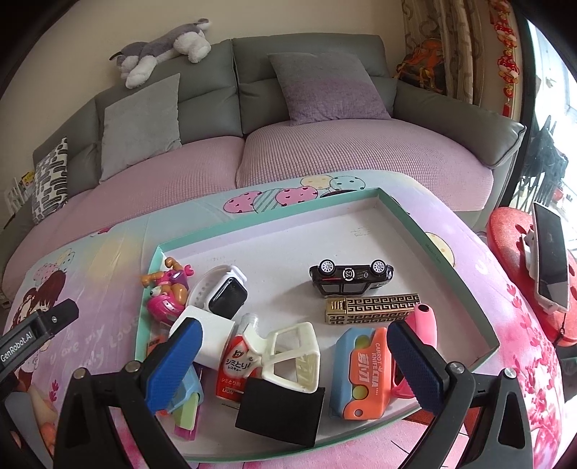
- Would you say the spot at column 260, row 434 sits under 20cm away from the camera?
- yes
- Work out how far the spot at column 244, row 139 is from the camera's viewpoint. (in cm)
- 85.2cm
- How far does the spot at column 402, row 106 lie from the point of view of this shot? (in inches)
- 30.0in
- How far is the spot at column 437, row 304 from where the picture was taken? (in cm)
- 17.2cm
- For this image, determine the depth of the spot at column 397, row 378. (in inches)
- 5.0in
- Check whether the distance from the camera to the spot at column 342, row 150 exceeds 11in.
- yes
